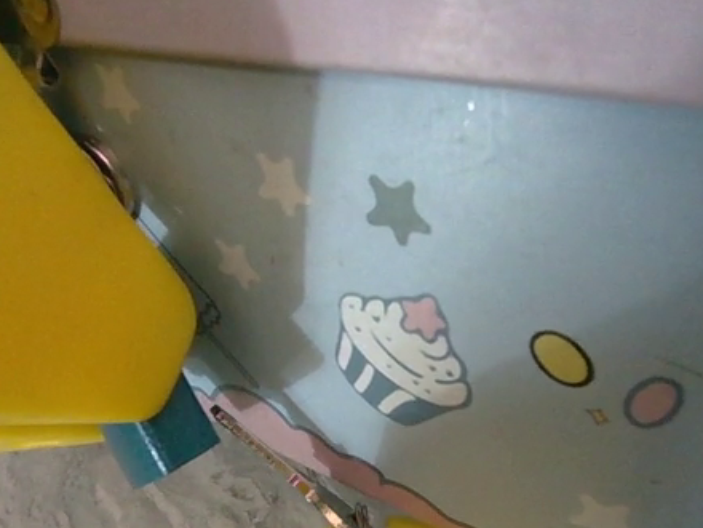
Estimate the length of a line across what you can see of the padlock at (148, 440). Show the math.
Real span ≈ 1.2 cm
Edge pixels: (117, 459), (202, 408)
Span in the image = sqrt((202 - 117)^2 + (459 - 408)^2) = 99 px
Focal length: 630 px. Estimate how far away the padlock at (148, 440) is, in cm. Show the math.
Depth = focal length * real span / span in the image = 630 * 1.2 / 99 = 7.6 cm
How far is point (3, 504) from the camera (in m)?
0.17
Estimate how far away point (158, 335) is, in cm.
7.1
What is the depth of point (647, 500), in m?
0.07
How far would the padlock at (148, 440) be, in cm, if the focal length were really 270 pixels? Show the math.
Depth = focal length * real span / span in the image = 270 * 1.2 / 99 = 3.3 cm
